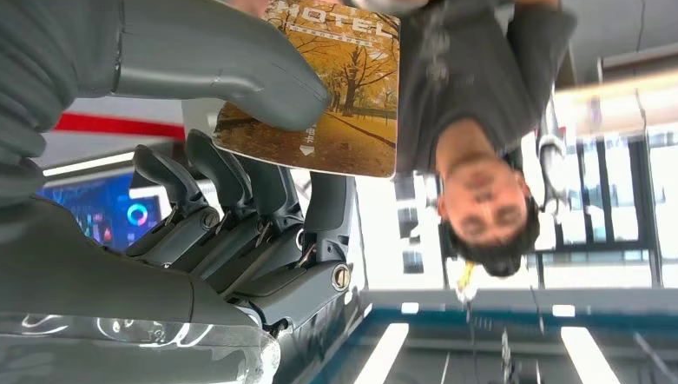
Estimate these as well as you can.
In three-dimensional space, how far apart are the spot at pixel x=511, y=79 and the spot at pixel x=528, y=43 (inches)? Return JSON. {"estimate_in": 3.4}
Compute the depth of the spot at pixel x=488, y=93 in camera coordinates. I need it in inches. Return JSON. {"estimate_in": 31.6}
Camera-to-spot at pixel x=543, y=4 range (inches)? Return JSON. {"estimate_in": 31.6}
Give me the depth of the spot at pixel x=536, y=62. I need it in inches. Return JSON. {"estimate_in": 32.1}
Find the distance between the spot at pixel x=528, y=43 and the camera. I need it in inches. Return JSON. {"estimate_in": 32.0}
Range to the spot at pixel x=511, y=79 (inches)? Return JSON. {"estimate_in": 31.9}
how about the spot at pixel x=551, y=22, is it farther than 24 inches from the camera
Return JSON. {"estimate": true}
